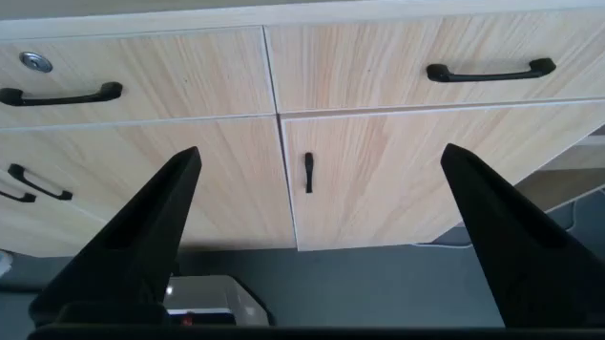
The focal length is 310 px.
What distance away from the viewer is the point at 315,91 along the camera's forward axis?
1.142 feet

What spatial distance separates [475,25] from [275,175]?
35.6 centimetres

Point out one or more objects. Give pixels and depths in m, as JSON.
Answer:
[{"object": "drawers", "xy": [138, 69], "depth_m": 0.300}]

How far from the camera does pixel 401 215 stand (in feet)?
2.575

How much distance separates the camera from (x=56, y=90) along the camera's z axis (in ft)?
1.041

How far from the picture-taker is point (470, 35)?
29.1cm

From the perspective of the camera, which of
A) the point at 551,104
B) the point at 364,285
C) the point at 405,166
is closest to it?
the point at 551,104

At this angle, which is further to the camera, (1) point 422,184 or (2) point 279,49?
(1) point 422,184

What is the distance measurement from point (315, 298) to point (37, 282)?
3.147 ft

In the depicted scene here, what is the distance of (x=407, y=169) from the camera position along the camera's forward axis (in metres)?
0.549

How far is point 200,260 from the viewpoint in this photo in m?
1.081

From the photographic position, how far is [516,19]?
10.90 inches

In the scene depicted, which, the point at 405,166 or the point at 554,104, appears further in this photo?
the point at 405,166

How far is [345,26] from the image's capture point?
27.2 cm

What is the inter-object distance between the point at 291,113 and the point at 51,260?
1198mm

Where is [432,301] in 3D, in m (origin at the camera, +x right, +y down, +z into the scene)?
(0.425, 0.431, 1.026)

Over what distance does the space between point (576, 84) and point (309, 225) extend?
60.9 cm

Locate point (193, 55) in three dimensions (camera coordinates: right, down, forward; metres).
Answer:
(-0.102, -0.106, 0.289)
